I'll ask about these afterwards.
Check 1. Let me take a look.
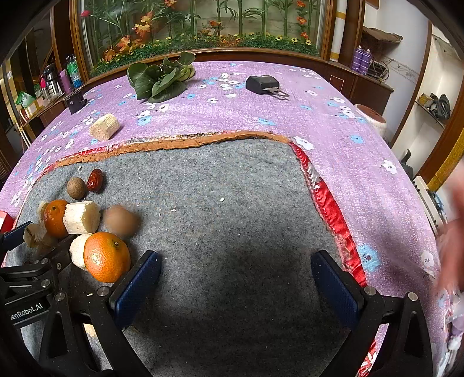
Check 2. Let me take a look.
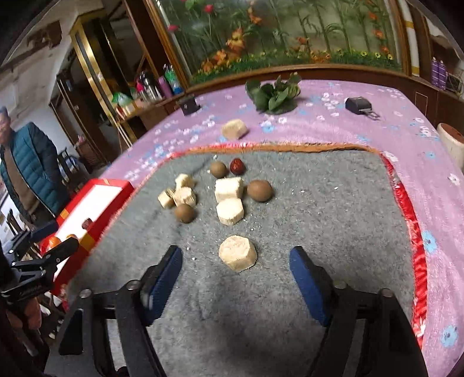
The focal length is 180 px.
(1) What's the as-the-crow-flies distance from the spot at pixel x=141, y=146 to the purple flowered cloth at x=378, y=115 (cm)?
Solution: 64.1 cm.
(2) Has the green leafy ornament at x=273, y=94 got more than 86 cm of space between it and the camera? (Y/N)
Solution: N.
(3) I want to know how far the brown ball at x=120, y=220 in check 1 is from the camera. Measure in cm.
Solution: 11.1 cm.
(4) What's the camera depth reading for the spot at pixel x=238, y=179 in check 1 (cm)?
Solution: 14.9 cm.
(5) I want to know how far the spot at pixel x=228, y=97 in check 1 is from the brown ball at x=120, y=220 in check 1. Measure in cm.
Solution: 25.6 cm.
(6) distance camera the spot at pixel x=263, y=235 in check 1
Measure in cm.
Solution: 11.9 cm.
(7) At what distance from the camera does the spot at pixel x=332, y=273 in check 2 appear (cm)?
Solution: 11.7 cm.
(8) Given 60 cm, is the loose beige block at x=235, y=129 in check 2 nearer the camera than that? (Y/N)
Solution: Y.
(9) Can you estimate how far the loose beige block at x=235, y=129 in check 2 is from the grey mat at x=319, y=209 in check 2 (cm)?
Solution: 21.4 cm.
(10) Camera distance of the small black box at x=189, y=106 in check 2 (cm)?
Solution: 58.0 cm.
